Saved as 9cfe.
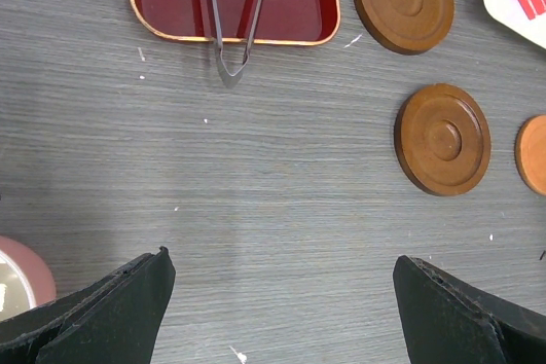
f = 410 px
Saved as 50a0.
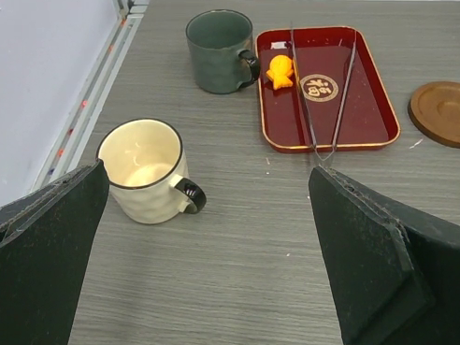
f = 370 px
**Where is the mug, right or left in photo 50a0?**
Left.

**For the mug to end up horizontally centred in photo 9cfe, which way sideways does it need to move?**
Right.

